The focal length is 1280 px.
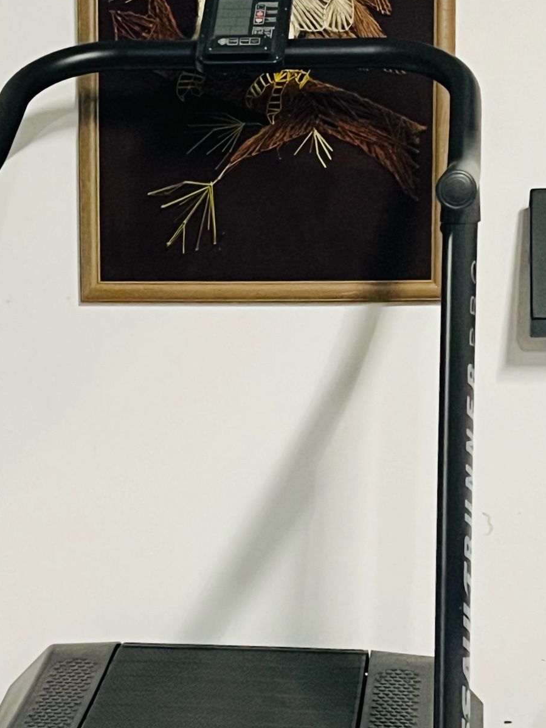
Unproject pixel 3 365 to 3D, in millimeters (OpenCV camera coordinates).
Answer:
(-574, 4, 2699)

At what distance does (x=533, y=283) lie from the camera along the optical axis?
2.51 metres

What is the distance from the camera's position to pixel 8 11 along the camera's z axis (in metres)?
2.68

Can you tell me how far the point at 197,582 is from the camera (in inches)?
105

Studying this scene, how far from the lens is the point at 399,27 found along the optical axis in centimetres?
259

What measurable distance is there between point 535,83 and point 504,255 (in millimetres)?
345

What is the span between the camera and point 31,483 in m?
2.70

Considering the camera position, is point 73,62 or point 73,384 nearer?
point 73,62

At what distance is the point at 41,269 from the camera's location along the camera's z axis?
269 cm

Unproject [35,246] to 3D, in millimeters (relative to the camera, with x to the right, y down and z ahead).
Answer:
(-503, -250, 2690)

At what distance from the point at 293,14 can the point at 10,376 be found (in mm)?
955

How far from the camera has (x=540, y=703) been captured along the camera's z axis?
260 cm

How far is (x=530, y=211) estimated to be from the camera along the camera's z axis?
2552 millimetres

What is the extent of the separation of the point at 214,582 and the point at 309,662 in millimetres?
310

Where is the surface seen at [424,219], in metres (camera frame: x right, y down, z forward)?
(0.30, -0.29, 2.61)

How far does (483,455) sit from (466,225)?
0.81m

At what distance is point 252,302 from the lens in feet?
8.67

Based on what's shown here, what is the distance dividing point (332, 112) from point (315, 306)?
0.39m

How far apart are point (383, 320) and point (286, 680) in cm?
75
